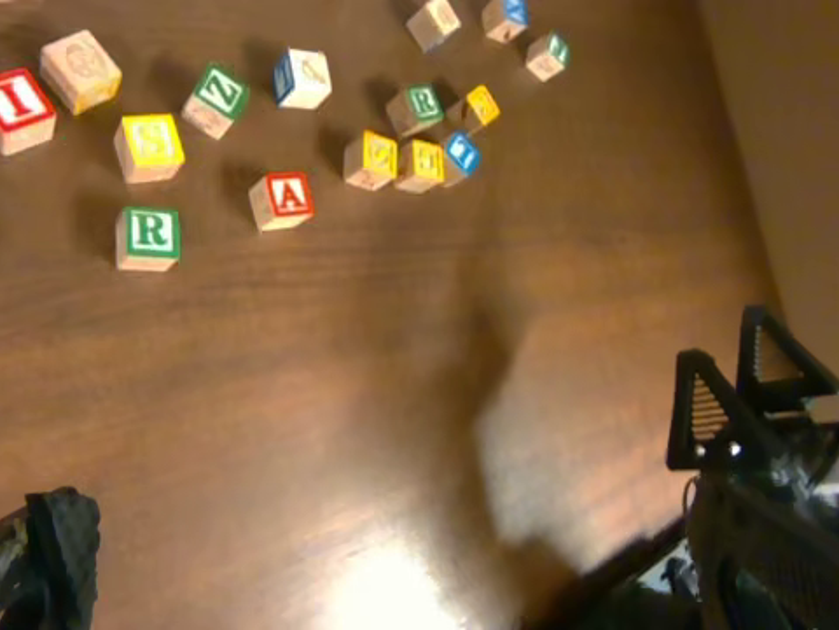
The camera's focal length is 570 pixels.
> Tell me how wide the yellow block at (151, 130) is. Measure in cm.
3.0 cm
